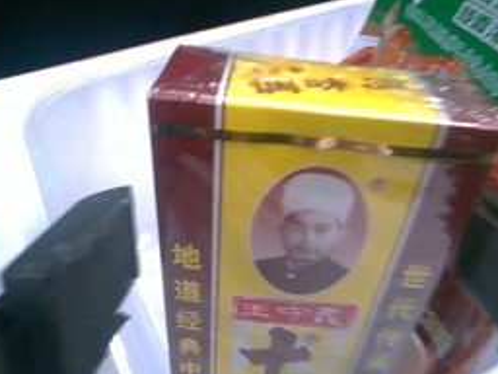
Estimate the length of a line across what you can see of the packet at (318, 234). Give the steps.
Physical size: about 5.5 cm
Edge pixels: (160, 232), (458, 236)
Size in pixels = sqrt((458 - 160)^2 + (236 - 232)^2) = 298 px
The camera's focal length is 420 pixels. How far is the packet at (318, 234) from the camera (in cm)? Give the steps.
Distance from the camera = focal length * physical size / size in pixels = 420 * 5.5 / 298 = 7.8 cm
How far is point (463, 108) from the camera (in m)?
0.063
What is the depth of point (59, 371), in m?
0.067
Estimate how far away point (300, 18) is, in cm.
19.5
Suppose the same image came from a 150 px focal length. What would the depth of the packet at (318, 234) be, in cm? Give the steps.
Distance from the camera = focal length * physical size / size in pixels = 150 * 5.5 / 298 = 2.8 cm
